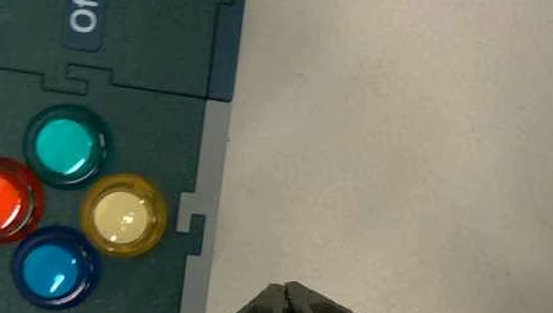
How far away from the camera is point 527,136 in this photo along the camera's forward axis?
32.7cm

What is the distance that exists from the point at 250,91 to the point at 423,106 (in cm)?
10.2

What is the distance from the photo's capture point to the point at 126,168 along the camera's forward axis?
0.204 m

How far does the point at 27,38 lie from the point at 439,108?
223mm

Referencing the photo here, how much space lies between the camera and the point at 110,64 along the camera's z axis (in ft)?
0.671

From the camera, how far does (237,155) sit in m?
0.298

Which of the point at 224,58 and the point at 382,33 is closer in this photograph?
the point at 224,58

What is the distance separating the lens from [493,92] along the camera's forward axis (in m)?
0.323

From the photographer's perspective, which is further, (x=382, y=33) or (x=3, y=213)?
(x=382, y=33)

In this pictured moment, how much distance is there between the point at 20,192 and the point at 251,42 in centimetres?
15.5

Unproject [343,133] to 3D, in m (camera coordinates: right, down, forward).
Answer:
(0.038, -0.012, 0.308)

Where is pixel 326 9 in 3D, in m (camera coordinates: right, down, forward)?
(0.027, -0.081, 0.307)

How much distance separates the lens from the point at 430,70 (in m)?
0.317

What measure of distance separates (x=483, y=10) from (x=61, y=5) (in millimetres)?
235

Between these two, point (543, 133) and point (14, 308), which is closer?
point (14, 308)

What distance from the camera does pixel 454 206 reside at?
319 millimetres

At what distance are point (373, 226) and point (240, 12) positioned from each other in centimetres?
15.4

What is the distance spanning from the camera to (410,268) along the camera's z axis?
0.314 m

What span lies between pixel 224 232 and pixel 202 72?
0.374ft

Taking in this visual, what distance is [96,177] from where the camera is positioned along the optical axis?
20.2cm

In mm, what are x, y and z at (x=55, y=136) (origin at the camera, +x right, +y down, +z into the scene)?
(-81, -7, 193)
